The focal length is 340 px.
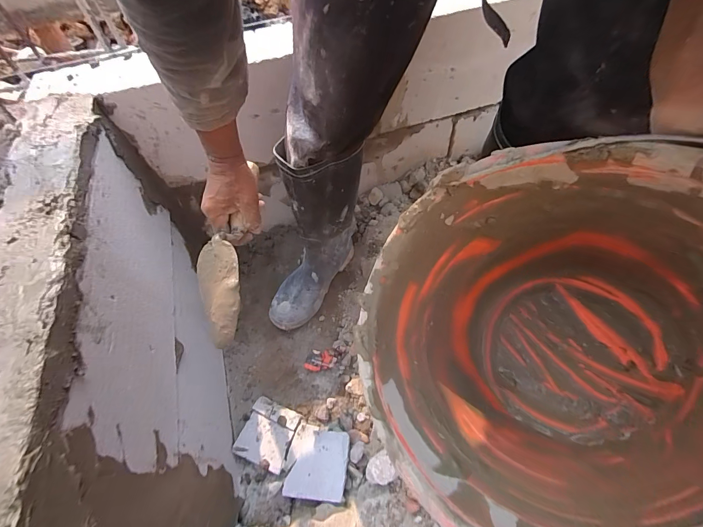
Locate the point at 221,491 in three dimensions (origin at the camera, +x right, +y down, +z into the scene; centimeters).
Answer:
(-19.3, 33.9, 50.7)

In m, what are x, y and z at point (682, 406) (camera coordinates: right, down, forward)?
(0.239, 0.103, 0.246)

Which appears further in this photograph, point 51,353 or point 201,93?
point 201,93

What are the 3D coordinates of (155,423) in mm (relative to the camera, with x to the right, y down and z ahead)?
(-230, 188, 400)

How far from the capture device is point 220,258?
1.424 feet

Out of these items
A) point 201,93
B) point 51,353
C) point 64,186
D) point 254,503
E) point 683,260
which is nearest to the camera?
point 683,260

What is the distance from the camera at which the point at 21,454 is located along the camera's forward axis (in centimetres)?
24.5

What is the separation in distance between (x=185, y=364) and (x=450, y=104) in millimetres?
674

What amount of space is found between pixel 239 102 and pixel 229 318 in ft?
0.820

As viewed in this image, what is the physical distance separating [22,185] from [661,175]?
1.943ft

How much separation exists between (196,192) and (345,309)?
38.4 cm

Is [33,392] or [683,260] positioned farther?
[33,392]

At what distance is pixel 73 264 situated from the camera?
1.150 feet

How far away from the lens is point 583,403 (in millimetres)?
298

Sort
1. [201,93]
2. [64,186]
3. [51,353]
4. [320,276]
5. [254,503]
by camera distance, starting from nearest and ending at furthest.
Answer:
[51,353] < [201,93] < [64,186] < [254,503] < [320,276]

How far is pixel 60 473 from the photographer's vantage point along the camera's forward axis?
264mm

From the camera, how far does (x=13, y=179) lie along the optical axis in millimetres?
403

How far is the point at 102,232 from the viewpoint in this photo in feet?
1.368

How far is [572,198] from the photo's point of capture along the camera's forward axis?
23.8cm

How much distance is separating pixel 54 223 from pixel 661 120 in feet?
1.705

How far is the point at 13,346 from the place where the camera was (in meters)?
0.290

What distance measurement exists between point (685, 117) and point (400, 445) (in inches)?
9.57
